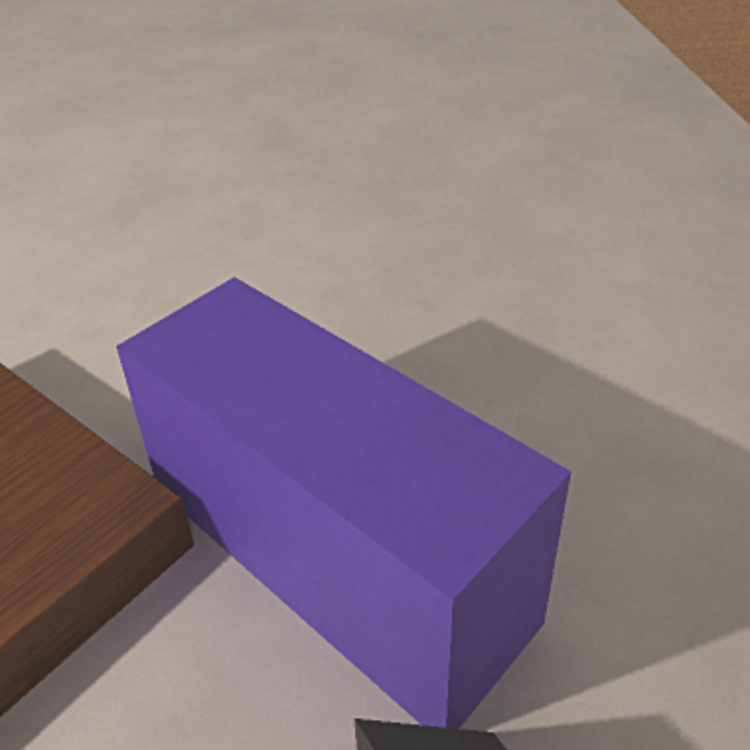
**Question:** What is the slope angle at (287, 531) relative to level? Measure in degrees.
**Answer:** 90°

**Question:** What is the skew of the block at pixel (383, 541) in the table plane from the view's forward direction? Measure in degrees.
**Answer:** 47°

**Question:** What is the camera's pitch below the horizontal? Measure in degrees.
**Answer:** 43°

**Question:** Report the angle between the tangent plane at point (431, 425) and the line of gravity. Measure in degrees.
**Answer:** 90°

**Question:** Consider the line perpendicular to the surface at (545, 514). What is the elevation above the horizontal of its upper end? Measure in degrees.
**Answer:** 1°

